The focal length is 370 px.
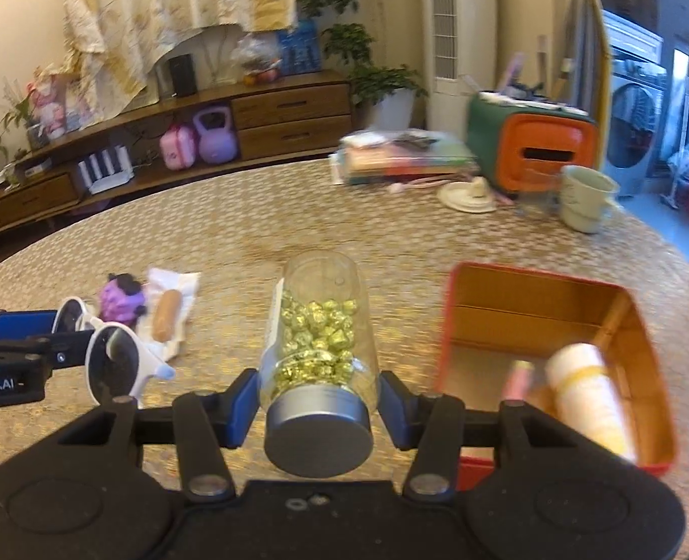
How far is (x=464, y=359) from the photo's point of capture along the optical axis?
311 mm

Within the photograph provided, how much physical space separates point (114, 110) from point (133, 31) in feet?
1.353

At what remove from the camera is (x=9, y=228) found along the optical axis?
1.371 metres

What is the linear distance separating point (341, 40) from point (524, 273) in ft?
5.353

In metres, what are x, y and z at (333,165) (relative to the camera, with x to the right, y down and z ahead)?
(-0.018, -0.208, 0.660)

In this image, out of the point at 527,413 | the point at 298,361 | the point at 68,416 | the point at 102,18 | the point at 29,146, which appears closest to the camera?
the point at 527,413

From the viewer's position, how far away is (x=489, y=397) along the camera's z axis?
27.8 cm

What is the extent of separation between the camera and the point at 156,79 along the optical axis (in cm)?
147.5

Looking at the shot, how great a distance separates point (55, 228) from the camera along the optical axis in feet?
4.964

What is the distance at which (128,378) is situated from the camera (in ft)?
0.482

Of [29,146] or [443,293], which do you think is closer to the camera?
[443,293]

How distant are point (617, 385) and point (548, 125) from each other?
374 millimetres

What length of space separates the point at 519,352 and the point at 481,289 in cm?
6.8

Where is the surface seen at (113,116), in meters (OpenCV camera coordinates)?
(-1.123, -0.821, 1.467)

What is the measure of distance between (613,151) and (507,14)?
2.788ft

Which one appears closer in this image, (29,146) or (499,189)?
(499,189)

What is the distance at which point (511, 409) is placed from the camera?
0.084m

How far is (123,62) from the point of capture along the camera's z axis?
132.0 centimetres

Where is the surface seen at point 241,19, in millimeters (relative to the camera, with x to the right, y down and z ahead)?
(-439, -1171, 1338)

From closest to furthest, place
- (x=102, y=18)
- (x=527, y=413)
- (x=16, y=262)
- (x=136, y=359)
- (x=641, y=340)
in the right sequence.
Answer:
(x=527, y=413) < (x=136, y=359) < (x=641, y=340) < (x=16, y=262) < (x=102, y=18)

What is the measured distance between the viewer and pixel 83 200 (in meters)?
1.477

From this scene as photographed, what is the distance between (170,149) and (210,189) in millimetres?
1094
